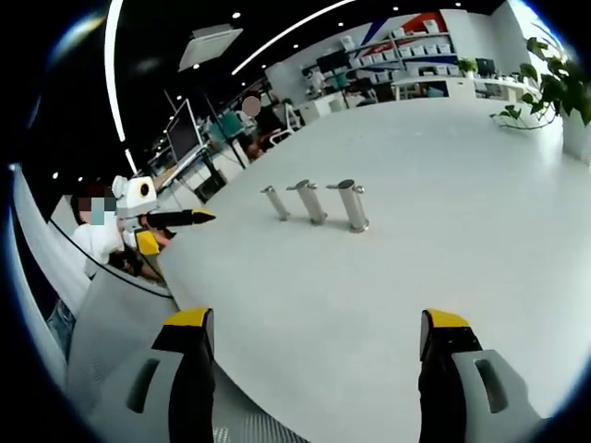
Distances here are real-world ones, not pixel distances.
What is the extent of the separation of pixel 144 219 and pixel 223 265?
17.7 centimetres

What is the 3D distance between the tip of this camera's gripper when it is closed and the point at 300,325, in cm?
6.0

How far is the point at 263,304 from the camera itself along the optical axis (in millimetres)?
211

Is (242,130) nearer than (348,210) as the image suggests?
No

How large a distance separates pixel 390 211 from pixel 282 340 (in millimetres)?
199

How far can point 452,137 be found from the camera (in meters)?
0.320

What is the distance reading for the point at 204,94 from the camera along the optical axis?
4.937 ft

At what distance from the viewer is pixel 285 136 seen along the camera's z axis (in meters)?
2.330

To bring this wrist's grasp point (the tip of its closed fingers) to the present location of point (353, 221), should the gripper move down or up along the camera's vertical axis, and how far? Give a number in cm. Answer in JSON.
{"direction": "up", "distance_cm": 6.8}

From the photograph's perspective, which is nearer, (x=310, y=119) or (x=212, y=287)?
(x=212, y=287)

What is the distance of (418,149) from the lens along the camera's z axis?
0.333 meters

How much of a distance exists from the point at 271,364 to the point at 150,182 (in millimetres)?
338

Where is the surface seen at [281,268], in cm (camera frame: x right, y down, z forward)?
(-3.3, 5.4, 24.6)

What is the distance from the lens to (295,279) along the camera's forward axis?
0.222m

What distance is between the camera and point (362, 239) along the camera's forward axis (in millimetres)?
226

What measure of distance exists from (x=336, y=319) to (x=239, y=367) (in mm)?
113

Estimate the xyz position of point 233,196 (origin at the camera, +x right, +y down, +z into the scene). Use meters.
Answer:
(-0.221, -0.089, 0.557)

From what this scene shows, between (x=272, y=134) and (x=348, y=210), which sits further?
(x=272, y=134)

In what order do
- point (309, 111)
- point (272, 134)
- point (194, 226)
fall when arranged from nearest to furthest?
1. point (194, 226)
2. point (272, 134)
3. point (309, 111)

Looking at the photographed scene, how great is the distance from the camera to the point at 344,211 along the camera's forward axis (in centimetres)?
28.0

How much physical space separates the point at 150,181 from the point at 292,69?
580.6 centimetres

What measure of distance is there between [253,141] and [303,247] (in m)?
2.341

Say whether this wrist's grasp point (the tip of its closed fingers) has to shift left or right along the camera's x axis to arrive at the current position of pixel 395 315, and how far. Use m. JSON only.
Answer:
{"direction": "right", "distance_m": 0.071}

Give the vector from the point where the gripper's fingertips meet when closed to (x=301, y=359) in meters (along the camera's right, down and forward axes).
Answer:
(-0.009, 0.056, 0.019)

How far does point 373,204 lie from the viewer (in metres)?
0.265

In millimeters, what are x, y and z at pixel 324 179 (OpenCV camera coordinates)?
(36, -93, 386)

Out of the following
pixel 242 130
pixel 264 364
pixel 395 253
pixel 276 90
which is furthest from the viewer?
pixel 276 90
